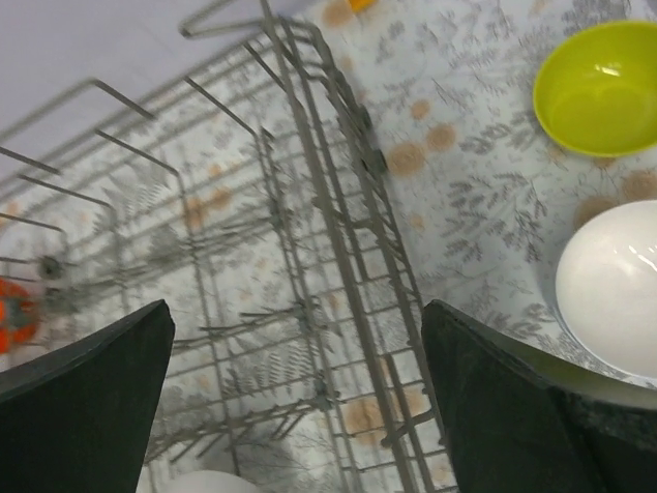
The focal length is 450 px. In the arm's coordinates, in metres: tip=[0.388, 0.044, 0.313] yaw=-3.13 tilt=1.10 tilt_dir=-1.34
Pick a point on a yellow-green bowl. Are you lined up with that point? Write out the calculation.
Yellow-green bowl: pixel (621, 77)
Going straight down, the gripper lands at: (427, 324)
Gap right in the picture ≈ 0.177 m
Gap up in the picture ≈ 0.208 m
Picture right, in the arm's axes = (cos(yaw), sin(yaw)) = (cos(-3.13), sin(-3.13)) = (-1.000, -0.012)
Picture up, in the arm's axes = (-sin(yaw), cos(yaw)) = (0.012, -1.000)
Move = gap right × picture right + gap up × picture up = 0.177 × (-1.000, -0.012) + 0.208 × (0.012, -1.000) = (-0.175, -0.210) m
New position = tip + move = (0.388, 0.044) + (-0.175, -0.210) = (0.213, -0.166) m
Length of the move = √((-0.175)² + (-0.210)²) = 0.273 m
Lined up (within 0.02 m)? 0.273 ≥ 0.02, so no
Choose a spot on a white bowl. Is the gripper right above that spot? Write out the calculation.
White bowl: pixel (646, 263)
Going straight down, the gripper lands at: (427, 324)
Gap right in the picture ≈ 0.176 m
Gap up in the picture ≈ 0.045 m
Picture right, in the arm's axes = (cos(yaw), sin(yaw)) = (cos(-3.13), sin(-3.13)) = (-1.000, -0.012)
Picture up, in the arm's axes = (-sin(yaw), cos(yaw)) = (0.012, -1.000)
Move = gap right × picture right + gap up × picture up = 0.176 × (-1.000, -0.012) + 0.045 × (0.012, -1.000) = (-0.175, -0.047) m
New position = tip + move = (0.388, 0.044) + (-0.175, -0.047) = (0.213, -0.003) m
Length of the move = √((-0.175)² + (-0.047)²) = 0.181 m
Lined up (within 0.02 m)? 0.181 ≥ 0.02, so no
